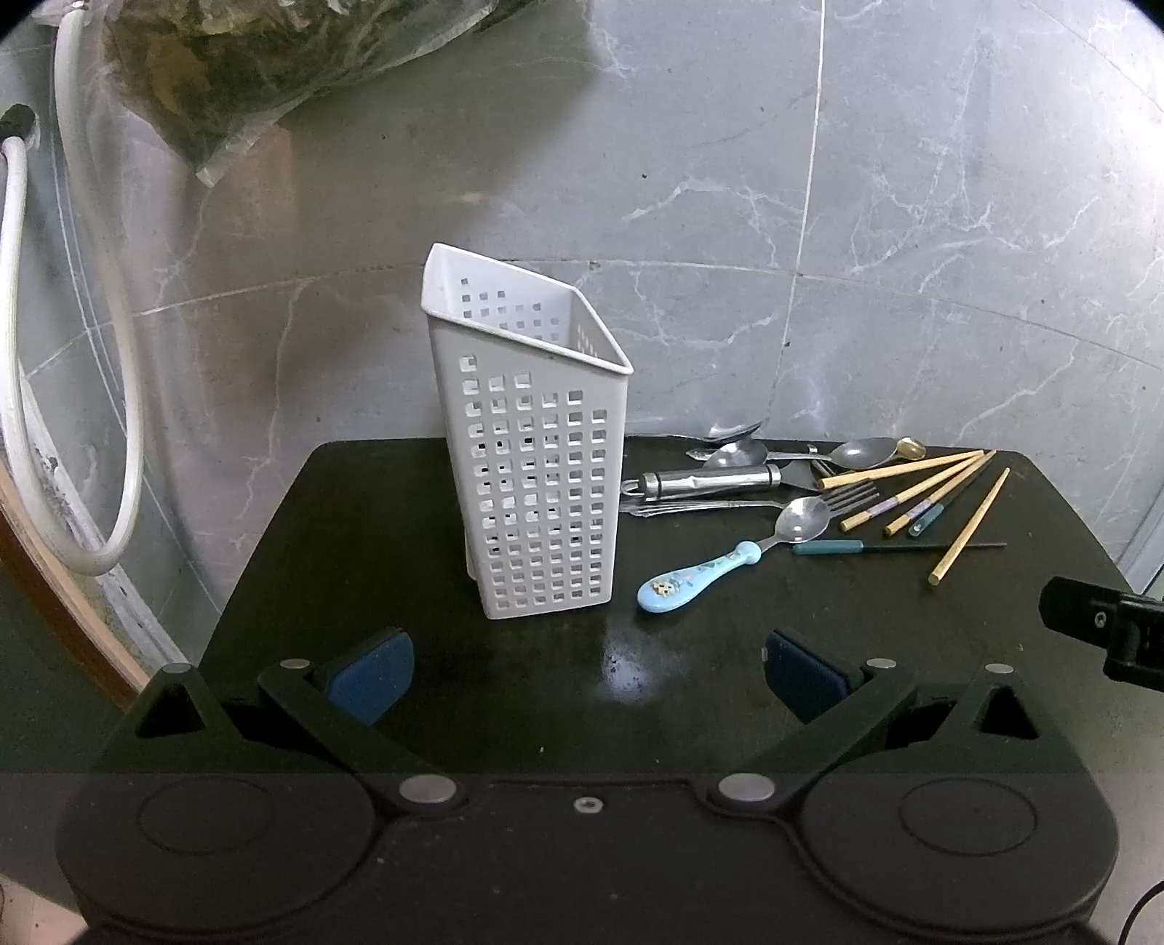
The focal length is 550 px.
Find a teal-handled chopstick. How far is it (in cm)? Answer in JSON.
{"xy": [826, 546], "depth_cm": 31.3}
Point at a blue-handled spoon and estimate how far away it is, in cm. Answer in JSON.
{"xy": [806, 516], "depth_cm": 32.7}
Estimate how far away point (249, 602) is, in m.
0.273
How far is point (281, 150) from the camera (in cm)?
26.1
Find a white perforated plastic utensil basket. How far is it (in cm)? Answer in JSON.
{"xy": [531, 372], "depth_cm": 18.8}
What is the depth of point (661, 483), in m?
0.344
